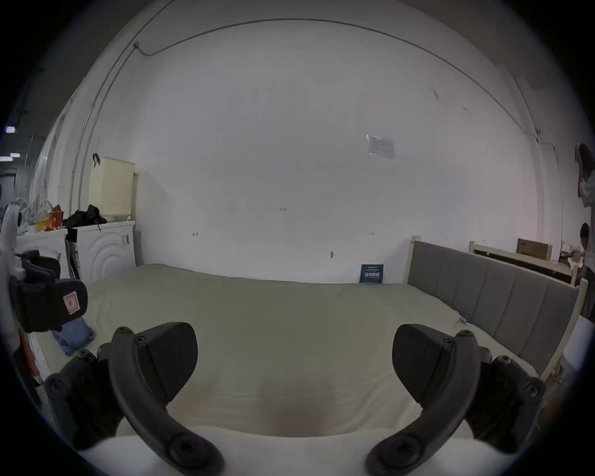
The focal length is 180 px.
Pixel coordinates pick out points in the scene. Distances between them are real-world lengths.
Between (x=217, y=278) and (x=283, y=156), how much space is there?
0.908m

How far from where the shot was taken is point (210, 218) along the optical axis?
112.3 centimetres

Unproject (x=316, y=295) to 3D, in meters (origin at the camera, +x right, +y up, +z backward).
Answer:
(0.102, -0.308, -0.915)

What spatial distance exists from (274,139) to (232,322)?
109.4 centimetres

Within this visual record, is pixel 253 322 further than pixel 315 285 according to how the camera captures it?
No

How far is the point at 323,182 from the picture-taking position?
1101 mm

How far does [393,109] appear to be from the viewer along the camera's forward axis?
1022mm

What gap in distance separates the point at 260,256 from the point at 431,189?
4.616ft

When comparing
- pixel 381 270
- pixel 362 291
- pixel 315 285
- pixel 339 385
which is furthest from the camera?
pixel 381 270

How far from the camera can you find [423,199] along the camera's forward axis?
1.109 meters

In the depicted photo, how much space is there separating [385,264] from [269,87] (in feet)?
5.221

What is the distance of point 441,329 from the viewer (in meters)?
0.479

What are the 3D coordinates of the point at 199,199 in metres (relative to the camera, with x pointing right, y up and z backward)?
(-0.700, 0.280, -1.107)

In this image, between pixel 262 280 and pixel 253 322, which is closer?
pixel 253 322

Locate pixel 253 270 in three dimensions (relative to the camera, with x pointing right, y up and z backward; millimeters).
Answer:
(-300, -215, -1163)

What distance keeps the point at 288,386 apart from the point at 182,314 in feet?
1.680

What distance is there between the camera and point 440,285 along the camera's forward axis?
72.4 centimetres

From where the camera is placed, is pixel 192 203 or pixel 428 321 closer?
pixel 428 321

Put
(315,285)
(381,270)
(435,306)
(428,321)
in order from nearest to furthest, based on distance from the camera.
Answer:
(428,321) < (435,306) < (315,285) < (381,270)

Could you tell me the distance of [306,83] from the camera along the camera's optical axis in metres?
1.001

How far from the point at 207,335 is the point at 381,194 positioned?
125.9cm

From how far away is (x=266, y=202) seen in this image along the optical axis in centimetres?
111.4

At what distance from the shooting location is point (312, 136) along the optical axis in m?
1.061
